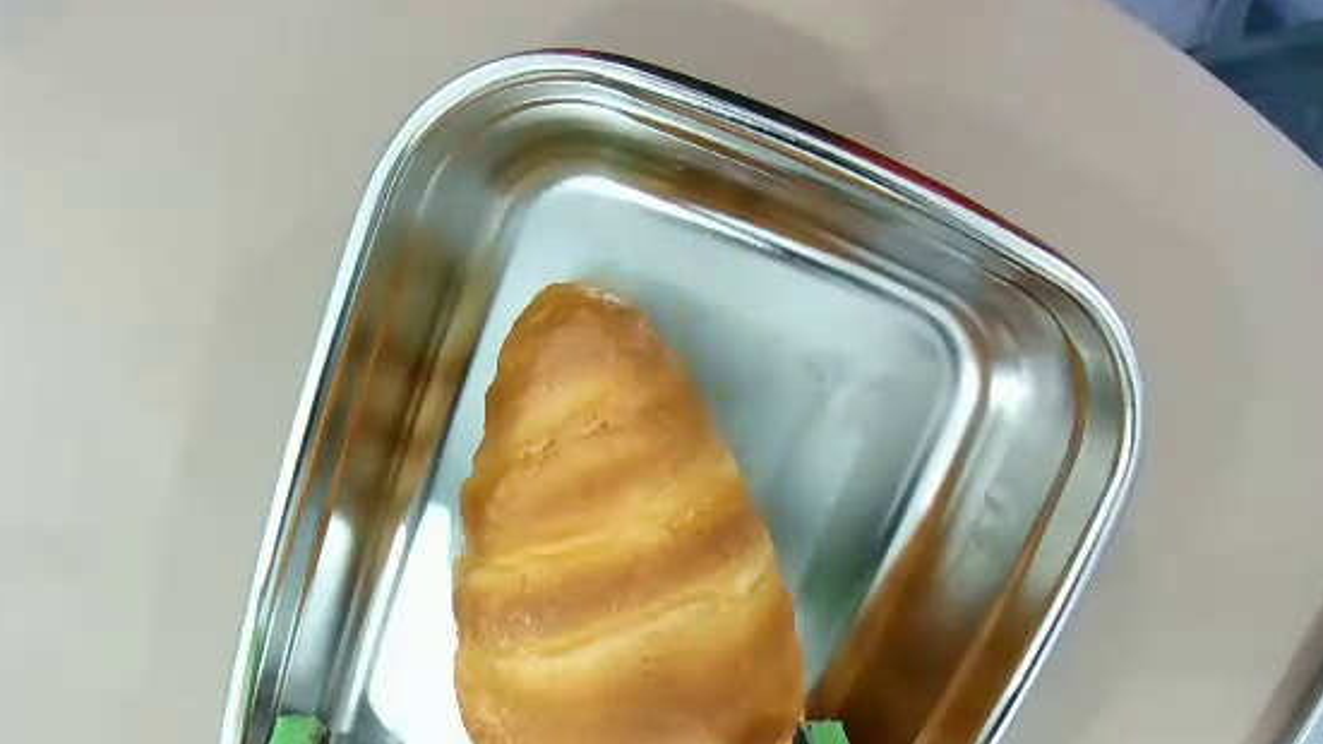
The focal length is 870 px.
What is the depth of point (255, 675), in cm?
14.8
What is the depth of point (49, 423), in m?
0.195
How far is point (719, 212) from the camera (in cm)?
16.2
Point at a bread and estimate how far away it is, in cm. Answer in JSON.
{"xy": [623, 634], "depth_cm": 14.7}
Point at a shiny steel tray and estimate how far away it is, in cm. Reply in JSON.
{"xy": [995, 382], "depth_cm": 16.2}
